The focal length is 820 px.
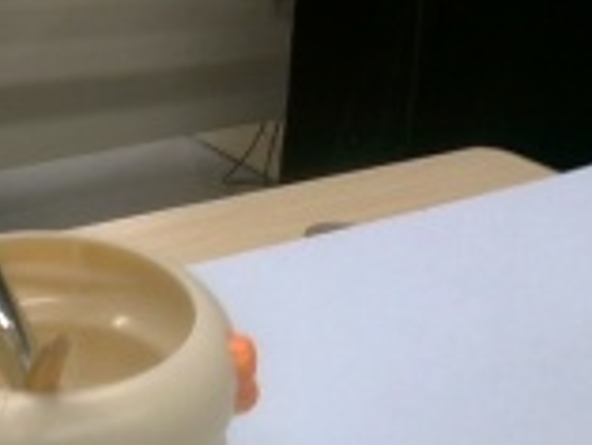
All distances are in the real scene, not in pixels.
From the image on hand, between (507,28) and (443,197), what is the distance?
0.875 meters

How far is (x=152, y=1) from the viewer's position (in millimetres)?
1702

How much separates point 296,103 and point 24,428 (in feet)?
4.567

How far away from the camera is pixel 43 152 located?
1.646 metres

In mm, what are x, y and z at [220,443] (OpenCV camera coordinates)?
(-19, 55, 201)

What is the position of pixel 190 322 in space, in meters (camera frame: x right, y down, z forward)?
(-0.028, 0.027, 0.214)

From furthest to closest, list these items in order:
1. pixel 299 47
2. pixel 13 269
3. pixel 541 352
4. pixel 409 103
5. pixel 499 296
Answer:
pixel 409 103
pixel 299 47
pixel 499 296
pixel 541 352
pixel 13 269

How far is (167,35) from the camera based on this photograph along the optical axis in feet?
5.777

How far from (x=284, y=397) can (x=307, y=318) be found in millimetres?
68

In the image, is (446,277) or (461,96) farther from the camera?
(461,96)

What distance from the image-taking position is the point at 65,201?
1.948 meters

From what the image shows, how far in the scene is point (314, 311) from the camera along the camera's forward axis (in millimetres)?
415

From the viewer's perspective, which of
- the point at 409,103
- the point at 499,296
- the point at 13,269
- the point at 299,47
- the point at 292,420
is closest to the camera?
the point at 13,269

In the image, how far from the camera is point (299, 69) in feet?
4.919

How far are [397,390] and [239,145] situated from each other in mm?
1980

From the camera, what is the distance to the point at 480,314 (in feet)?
1.424

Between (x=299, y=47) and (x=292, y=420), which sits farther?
(x=299, y=47)

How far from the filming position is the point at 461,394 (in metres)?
0.368

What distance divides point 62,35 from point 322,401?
138.8 centimetres

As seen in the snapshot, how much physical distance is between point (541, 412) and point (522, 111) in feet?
3.677

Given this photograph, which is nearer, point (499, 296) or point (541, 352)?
point (541, 352)

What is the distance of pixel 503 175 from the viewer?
2.259ft

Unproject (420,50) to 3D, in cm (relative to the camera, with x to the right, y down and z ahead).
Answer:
(21.8, -31.1, 158.6)
